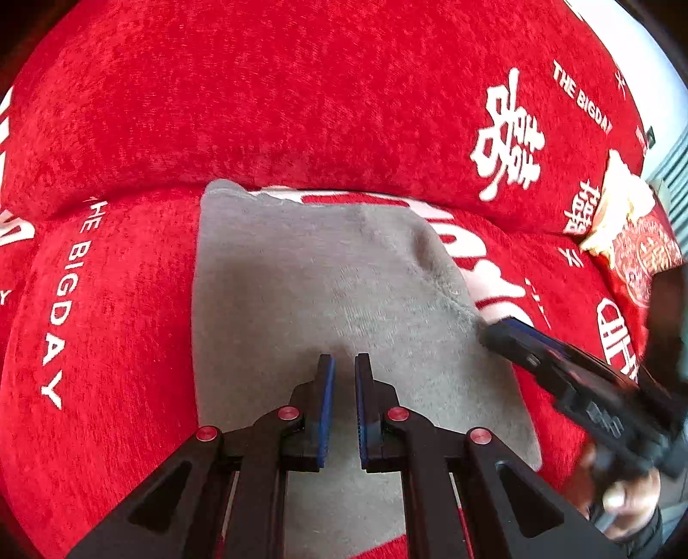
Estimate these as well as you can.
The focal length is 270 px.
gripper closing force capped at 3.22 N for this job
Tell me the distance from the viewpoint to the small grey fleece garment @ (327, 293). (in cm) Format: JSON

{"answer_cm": 17.3}

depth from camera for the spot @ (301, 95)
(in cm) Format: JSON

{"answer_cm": 19.0}

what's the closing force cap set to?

3.22 N

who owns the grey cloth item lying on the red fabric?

can't tell from the photo

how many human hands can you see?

One hand is visible, at the lower right.

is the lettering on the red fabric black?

No, the lettering on the red fabric is white.

